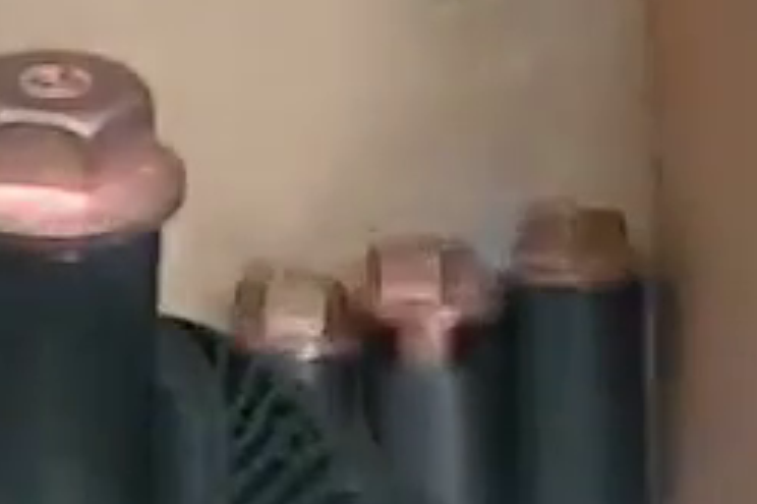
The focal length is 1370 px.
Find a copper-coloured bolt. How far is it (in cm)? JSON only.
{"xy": [425, 285], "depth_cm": 18.4}
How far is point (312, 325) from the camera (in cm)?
18.7
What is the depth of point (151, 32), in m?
0.213
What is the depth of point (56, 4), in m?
0.216
